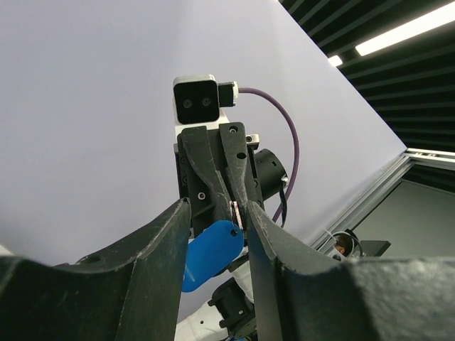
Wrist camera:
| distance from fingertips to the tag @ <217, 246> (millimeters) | 22 |
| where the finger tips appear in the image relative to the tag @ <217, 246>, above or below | above |
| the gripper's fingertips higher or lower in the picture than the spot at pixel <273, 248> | higher |
